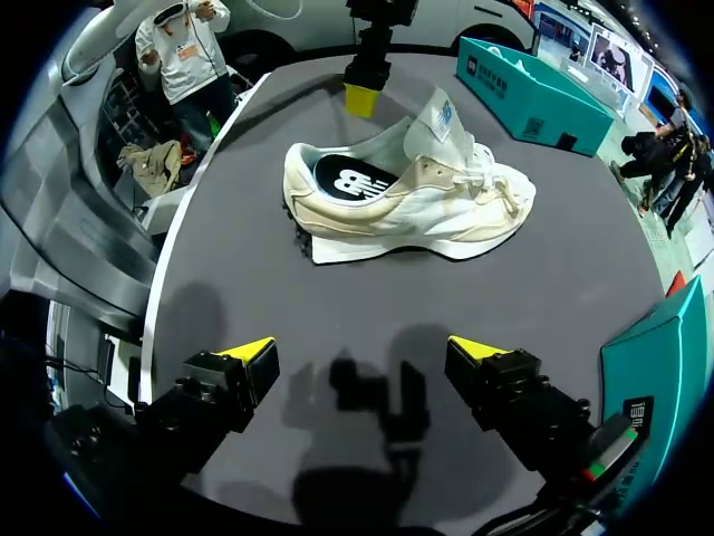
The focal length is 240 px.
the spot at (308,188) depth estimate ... 7 in.
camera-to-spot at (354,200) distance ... 8 in.
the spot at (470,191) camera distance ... 8 in.
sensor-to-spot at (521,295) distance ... 9 in.
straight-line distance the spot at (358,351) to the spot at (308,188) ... 6 in.
